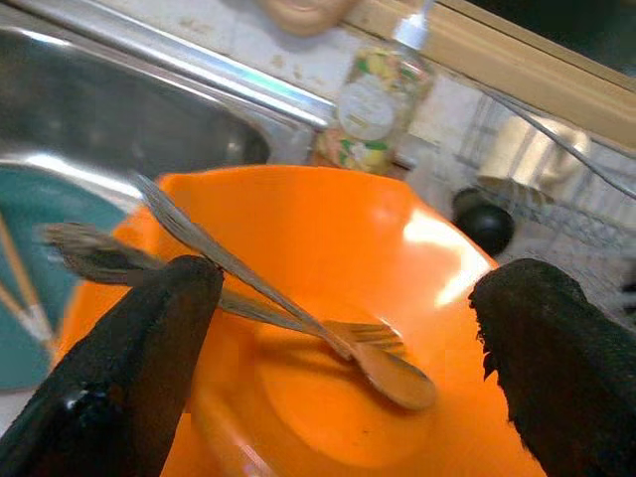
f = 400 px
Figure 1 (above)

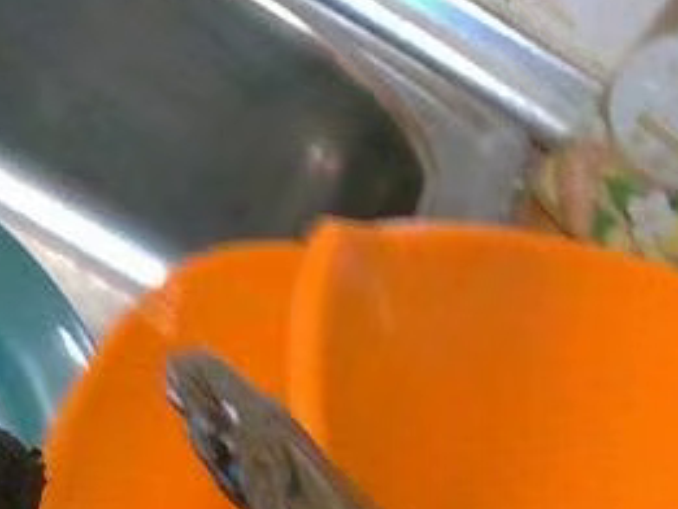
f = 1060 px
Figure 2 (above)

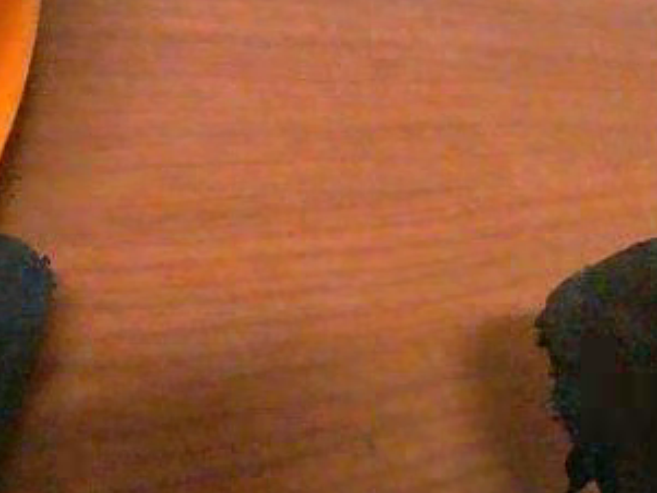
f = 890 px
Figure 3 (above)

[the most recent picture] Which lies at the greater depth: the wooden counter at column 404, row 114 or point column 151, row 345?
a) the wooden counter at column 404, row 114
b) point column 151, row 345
a
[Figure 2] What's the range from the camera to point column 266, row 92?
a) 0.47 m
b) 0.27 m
a
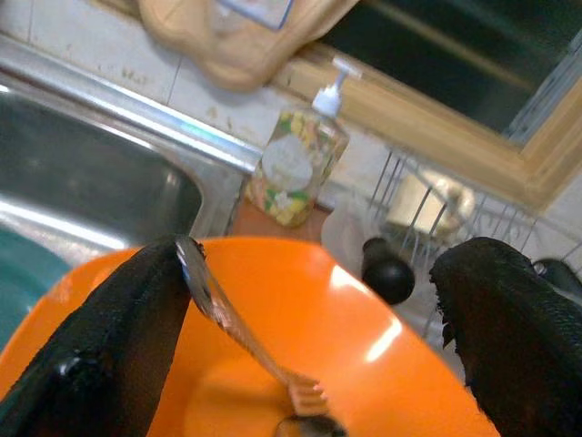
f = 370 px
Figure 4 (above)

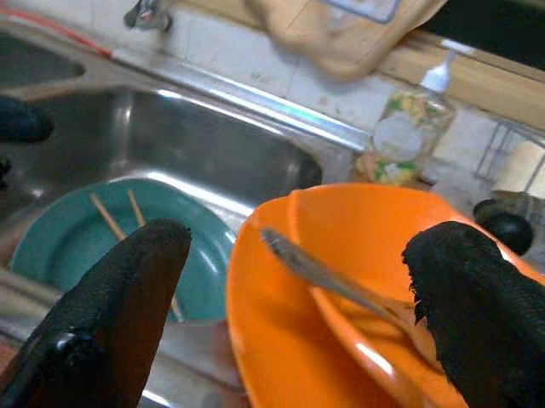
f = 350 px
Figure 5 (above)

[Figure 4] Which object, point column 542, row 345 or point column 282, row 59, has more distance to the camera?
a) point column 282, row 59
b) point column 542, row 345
a
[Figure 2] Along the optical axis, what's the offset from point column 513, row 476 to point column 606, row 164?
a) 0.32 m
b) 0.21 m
b
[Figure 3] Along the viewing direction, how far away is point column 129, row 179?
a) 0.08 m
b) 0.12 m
b
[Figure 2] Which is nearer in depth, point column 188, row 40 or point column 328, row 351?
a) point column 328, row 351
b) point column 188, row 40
a
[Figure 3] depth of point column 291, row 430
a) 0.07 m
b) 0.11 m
b
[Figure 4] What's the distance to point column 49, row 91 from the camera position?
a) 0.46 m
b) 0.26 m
a
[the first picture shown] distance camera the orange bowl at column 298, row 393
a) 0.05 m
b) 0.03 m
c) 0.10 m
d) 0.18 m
d
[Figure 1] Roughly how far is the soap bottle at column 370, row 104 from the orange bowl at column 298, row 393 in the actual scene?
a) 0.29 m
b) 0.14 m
a
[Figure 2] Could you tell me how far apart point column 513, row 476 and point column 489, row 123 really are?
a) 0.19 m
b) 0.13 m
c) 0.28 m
c
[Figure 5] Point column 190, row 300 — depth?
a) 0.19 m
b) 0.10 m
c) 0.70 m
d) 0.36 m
d
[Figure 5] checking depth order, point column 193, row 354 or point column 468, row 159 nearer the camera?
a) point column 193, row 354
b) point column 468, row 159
a
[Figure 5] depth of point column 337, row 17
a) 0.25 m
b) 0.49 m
b
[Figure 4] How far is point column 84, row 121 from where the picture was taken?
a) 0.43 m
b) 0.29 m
a
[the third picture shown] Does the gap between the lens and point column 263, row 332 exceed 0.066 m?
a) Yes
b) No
a
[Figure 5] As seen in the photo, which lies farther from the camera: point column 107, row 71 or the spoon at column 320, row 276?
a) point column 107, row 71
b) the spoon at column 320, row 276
a
